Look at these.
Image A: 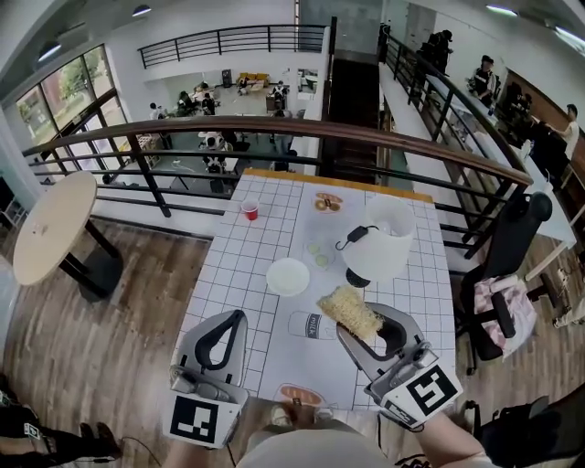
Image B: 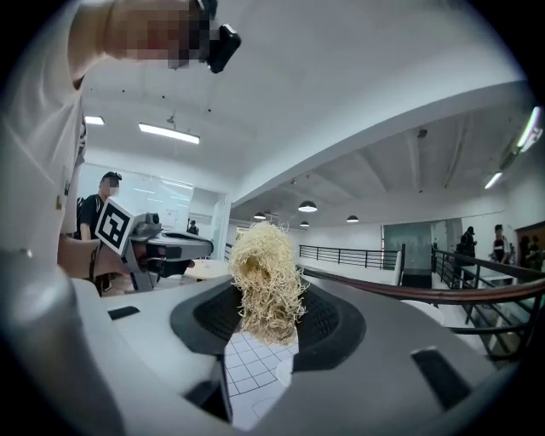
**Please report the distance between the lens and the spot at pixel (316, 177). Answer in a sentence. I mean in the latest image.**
The distance from the camera to the spot at pixel (316, 177) is 4.59 m.

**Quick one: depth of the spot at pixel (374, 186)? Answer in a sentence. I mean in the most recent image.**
The spot at pixel (374, 186) lies at roughly 4.57 m from the camera.

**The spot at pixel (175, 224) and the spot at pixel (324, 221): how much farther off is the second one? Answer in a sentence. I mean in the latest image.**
The spot at pixel (324, 221) sits deeper in the scene than the spot at pixel (175, 224), by 4.82 m.

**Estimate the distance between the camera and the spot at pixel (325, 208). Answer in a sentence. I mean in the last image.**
From where the picture was taken, the spot at pixel (325, 208) is about 7.51 m away.

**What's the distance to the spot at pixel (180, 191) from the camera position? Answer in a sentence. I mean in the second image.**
The spot at pixel (180, 191) is at a depth of 2.85 m.

